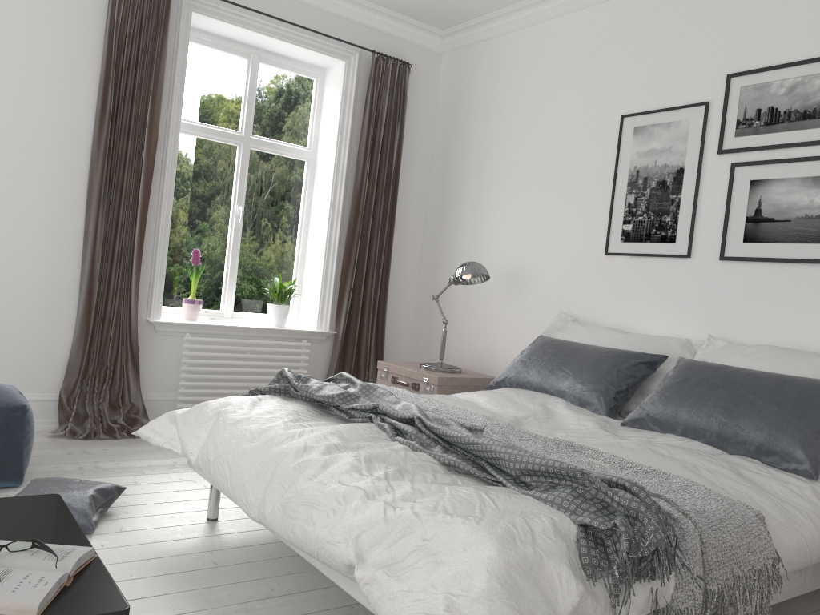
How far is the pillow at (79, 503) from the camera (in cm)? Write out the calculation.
Endpoints: (16, 495), (125, 487)
True size ≈ 42.6 cm
Size in pixels = √((125 − 16)² + (495 − 487)²) = 109 px
Focal length ≈ 710 px
Distance from the camera = focal length × true size ÷ size in pixels = 710 × 42.6 ÷ 109 = 277.5 cm
